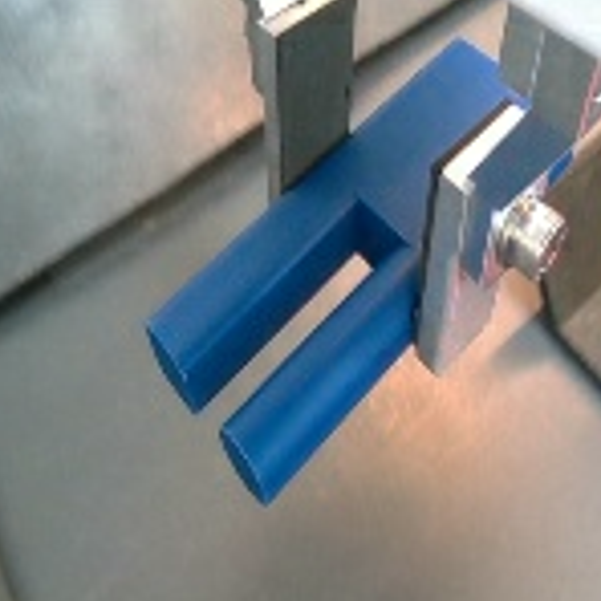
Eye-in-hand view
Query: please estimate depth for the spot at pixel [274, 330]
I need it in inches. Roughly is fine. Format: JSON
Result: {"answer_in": 6}
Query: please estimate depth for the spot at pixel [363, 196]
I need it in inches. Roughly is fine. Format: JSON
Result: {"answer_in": 6}
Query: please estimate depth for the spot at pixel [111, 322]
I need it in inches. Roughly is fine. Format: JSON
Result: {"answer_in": 11}
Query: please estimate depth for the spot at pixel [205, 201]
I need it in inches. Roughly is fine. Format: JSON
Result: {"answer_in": 12}
